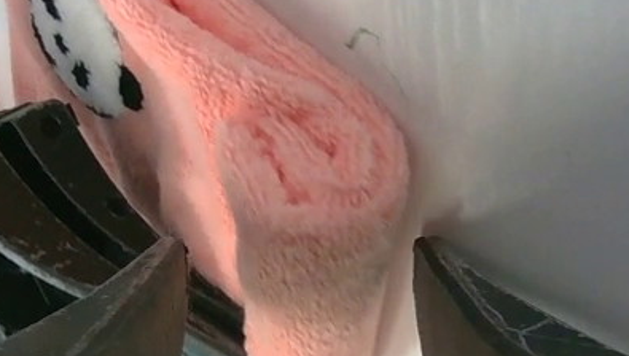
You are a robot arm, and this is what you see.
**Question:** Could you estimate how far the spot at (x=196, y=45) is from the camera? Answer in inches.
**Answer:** I'd say 6 in.

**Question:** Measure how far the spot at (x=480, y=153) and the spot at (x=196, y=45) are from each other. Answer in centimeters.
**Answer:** Approximately 7 cm.

